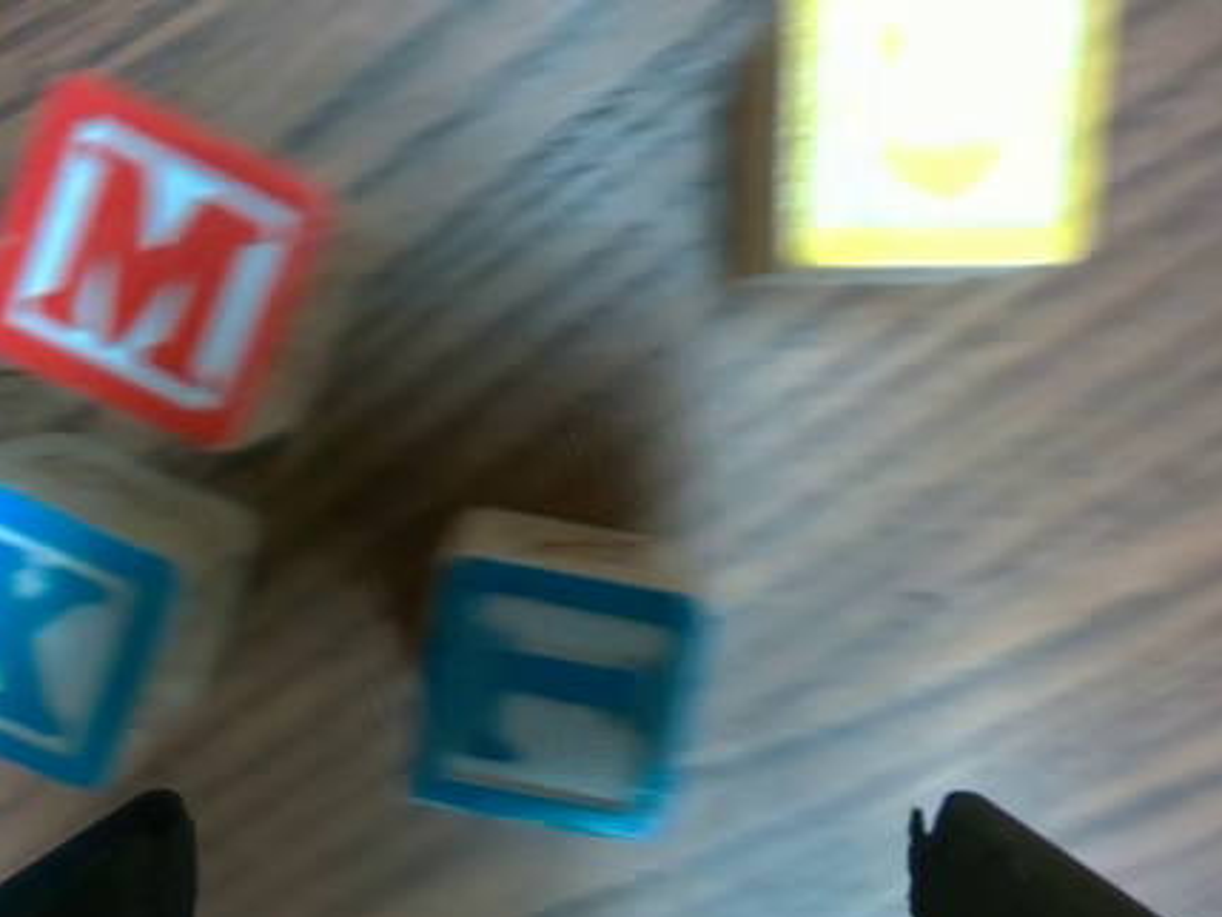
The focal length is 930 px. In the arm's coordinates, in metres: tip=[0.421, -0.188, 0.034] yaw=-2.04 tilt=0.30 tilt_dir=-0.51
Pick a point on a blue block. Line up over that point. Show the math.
Blue block: at (551, 684)
Where the gripper would land: (538, 794)
Error right in the image ≈ 0.001 m
Error up in the image ≈ 0.014 m
Image right, in the arm's axes = (cos(yaw), sin(yaw)) = (cos(-2.04), sin(-2.04)) = (-0.452, -0.892)
Image up, in the arm's axes = (-sin(yaw), cos(yaw)) = (0.892, -0.452)
Move = error right × image right + error up × image up = 0.001 × (-0.452, -0.892) + 0.014 × (0.892, -0.452) = (0.012, -0.007) m
Target = tip + move = (0.421, -0.188) + (0.012, -0.007) = (0.433, -0.195) m
Length of the move = √(0.012² + (-0.007)²) = 0.014 m
Already lined up (within 0.02 m)? 0.014 < 0.02, so yes
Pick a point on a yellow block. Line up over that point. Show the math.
Yellow block: at (944, 129)
Where the gripper would land: (538, 794)
Error right in the image ≈ 0.040 m
Error up in the image ≈ 0.073 m
Image right, in the arm's axes = (cos(yaw), sin(yaw)) = (cos(-2.04), sin(-2.04)) = (-0.452, -0.892)
Image up, in the arm's axes = (-sin(yaw), cos(yaw)) = (0.892, -0.452)
Move = error right × image right + error up × image up = 0.040 × (-0.452, -0.892) + 0.073 × (0.892, -0.452) = (0.047, -0.069) m
Target = tip + move = (0.421, -0.188) + (0.047, -0.069) = (0.468, -0.257) m
Length of the move = √(0.047² + (-0.069)²) = 0.083 m
Already lined up (within 0.02 m)? 0.083 ≥ 0.02, so no
